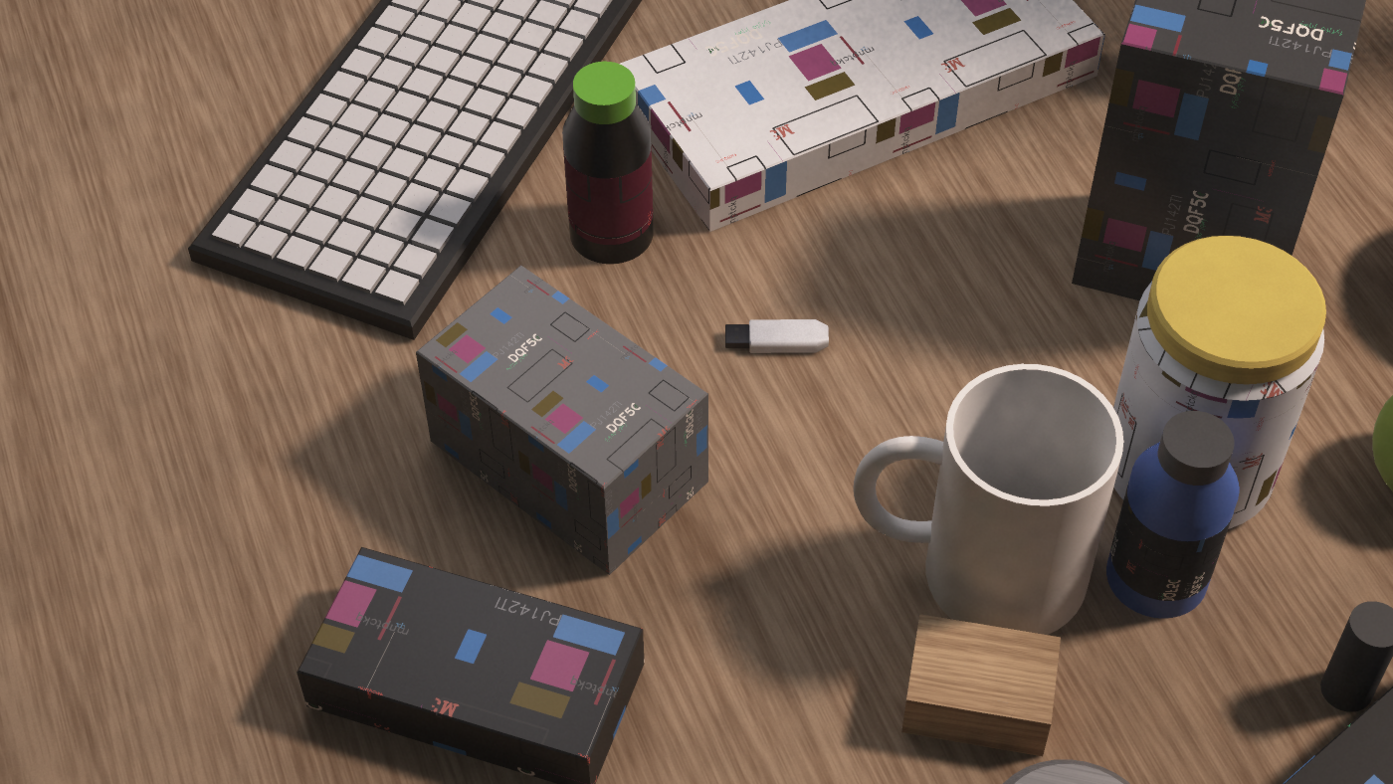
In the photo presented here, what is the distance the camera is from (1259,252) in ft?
3.141

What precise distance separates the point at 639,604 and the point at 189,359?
26.8 centimetres

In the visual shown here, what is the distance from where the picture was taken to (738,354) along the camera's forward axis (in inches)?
42.76

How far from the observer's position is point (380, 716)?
0.947 m

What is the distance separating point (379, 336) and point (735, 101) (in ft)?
0.740

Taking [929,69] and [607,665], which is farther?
[929,69]

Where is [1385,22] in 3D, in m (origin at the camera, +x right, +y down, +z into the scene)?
(0.389, -0.209, 1.231)

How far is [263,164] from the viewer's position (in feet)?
3.763

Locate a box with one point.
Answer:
[474,669]

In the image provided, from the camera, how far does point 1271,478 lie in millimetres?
999

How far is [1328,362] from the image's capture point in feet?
3.550

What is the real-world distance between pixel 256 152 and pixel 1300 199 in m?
0.543

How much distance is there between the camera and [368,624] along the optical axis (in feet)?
3.131

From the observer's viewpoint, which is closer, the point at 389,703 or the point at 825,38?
the point at 389,703

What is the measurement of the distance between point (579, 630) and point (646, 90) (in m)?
0.333

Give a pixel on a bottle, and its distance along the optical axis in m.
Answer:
(608, 166), 1.065 m

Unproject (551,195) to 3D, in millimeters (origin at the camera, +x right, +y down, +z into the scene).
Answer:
(-77, -104, 1152)

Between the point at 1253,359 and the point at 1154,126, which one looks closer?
the point at 1253,359

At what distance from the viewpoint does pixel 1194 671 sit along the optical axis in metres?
0.975
